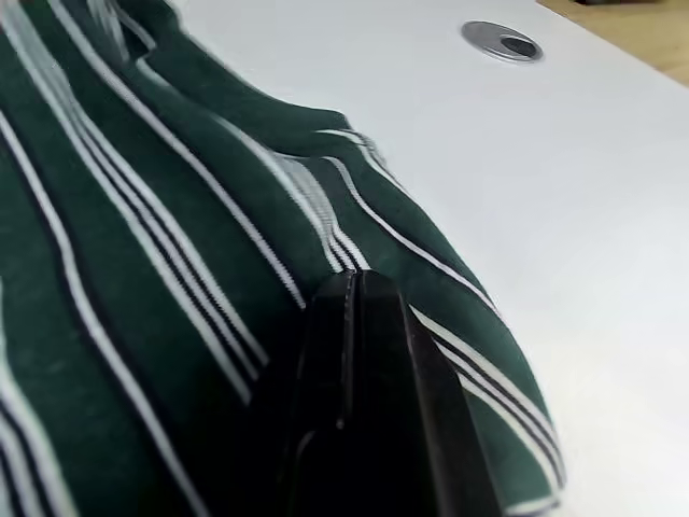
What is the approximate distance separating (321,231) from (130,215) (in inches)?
2.43

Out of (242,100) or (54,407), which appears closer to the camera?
(54,407)

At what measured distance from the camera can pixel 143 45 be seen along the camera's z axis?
6.59 inches

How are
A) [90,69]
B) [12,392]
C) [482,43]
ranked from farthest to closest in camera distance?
[482,43]
[90,69]
[12,392]

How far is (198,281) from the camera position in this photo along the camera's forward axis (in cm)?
9.6

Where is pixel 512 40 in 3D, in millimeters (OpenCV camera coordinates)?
(121, -171, 239)

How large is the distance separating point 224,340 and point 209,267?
0.072 ft

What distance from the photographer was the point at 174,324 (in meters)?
0.10

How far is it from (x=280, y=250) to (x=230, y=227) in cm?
1.7

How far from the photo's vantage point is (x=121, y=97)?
138 millimetres

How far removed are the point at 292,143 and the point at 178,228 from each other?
0.189 feet

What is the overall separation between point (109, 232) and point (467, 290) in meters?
0.12

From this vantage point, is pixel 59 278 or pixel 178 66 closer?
pixel 59 278

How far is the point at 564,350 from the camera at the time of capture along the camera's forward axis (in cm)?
10.6

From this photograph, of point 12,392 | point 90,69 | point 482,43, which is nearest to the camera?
point 12,392

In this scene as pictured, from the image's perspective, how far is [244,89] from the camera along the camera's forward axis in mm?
157

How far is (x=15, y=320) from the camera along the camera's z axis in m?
0.10

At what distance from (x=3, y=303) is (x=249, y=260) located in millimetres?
80

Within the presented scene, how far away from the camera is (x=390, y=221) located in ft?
0.38

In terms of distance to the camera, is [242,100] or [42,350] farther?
[242,100]

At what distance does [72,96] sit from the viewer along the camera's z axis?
13.6 centimetres

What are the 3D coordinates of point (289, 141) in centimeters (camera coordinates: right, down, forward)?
(-2.4, -5.3, 13.2)

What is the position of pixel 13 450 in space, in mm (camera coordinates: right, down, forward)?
(-90, 48, 86)
